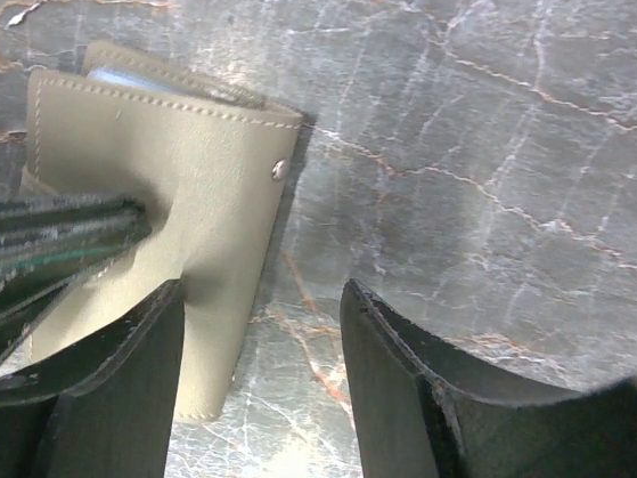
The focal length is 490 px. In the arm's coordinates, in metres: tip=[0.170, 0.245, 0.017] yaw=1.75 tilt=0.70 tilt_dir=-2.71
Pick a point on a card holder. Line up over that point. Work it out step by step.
Card holder: pixel (147, 131)
Spot straight below the gripper: (271, 275)
Error right in the image ≈ -0.032 m
Error up in the image ≈ 0.046 m
Image right, in the arm's axes = (cos(yaw), sin(yaw)) = (cos(1.75), sin(1.75)) = (-0.178, 0.984)
Image up, in the arm's axes = (-sin(yaw), cos(yaw)) = (-0.984, -0.178)
Move = error right · image right + error up · image up = -0.032 · (-0.178, 0.984) + 0.046 · (-0.984, -0.178) = (-0.040, -0.040) m
New position = tip + move = (0.170, 0.245) + (-0.040, -0.040) = (0.130, 0.205) m
Distance to move = √((-0.040)² + (-0.040)²) = 0.057 m
Lined up to begin with (within 0.02 m)? 0.057 ≥ 0.02, so no
